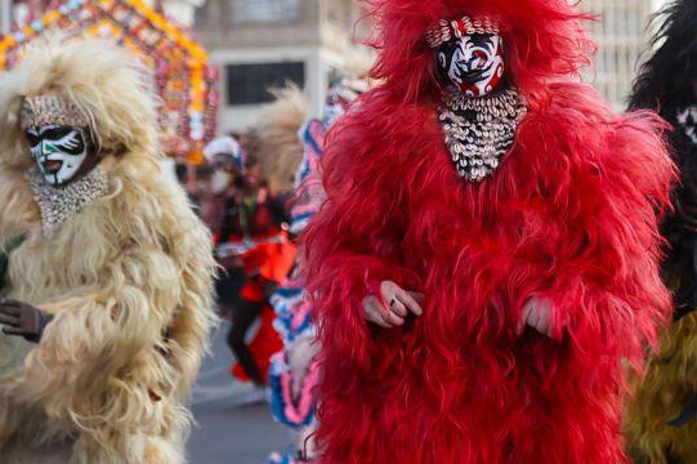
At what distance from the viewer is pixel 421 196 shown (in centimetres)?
442

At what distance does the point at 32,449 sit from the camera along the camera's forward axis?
18.4 ft

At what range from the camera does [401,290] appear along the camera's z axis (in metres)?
4.37

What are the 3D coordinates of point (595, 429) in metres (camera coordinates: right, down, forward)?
(0.69, 0.55, 4.41)

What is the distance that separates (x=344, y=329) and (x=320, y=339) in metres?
0.21

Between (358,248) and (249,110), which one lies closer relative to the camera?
(358,248)

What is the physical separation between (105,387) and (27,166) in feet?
2.81

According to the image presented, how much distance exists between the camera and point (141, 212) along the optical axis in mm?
5532

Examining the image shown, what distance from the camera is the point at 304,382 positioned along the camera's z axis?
8.56 meters

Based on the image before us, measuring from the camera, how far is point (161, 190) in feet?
18.6

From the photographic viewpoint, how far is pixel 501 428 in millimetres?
4363

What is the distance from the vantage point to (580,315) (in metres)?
4.29

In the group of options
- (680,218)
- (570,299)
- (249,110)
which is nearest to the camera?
(570,299)

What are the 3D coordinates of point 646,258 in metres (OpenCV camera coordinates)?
(0.84, 0.07, 4.48)

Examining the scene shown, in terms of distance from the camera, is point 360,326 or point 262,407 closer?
point 360,326

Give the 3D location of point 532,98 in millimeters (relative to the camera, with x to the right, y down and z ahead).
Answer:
(520, -376, 4510)

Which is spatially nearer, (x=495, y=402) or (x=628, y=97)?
(x=495, y=402)

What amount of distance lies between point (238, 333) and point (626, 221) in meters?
7.97

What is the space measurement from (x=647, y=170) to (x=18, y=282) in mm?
2279

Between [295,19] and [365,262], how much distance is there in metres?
55.1

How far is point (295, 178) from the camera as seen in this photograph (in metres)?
10.2

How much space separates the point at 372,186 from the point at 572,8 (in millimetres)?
774

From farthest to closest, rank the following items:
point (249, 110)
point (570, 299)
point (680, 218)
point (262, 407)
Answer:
point (249, 110) → point (262, 407) → point (680, 218) → point (570, 299)
